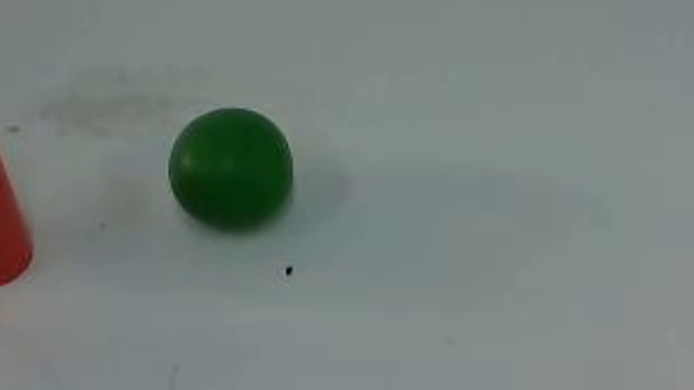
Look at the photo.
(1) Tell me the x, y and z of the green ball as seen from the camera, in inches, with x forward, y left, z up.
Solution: [19.1, 1.3, 0.8]
